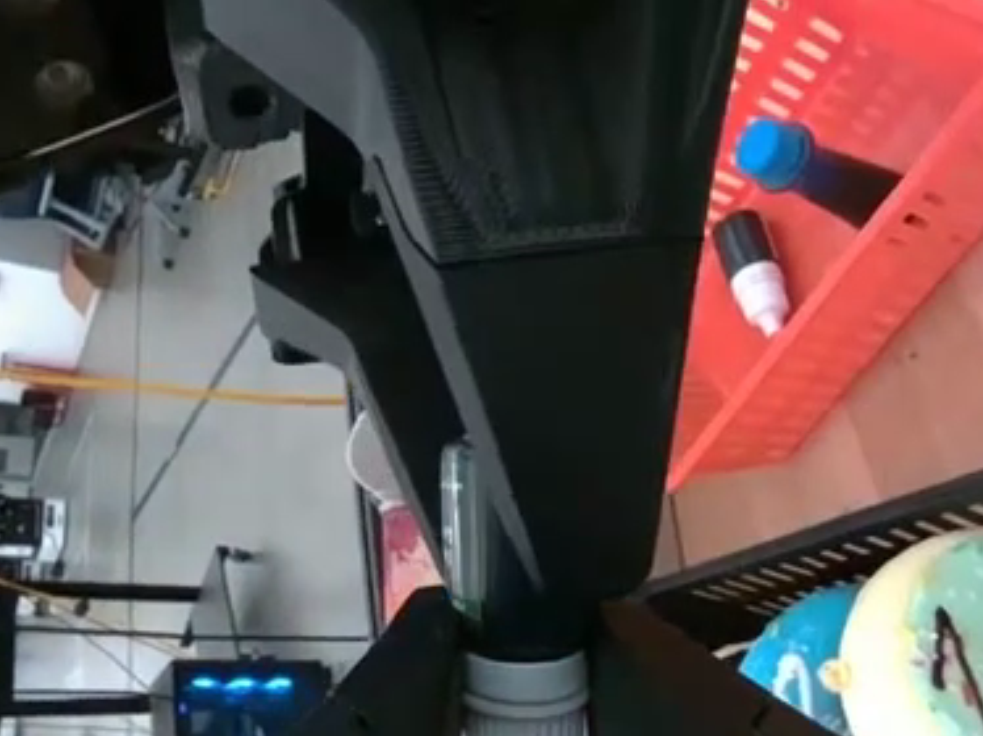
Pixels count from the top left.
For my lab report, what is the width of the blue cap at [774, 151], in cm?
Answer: 2 centimetres
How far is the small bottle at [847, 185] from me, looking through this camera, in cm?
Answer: 25 centimetres
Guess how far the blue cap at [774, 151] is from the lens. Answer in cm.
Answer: 24 centimetres
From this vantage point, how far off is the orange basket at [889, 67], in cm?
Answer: 28 centimetres
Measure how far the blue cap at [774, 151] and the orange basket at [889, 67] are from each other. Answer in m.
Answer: 0.08 metres
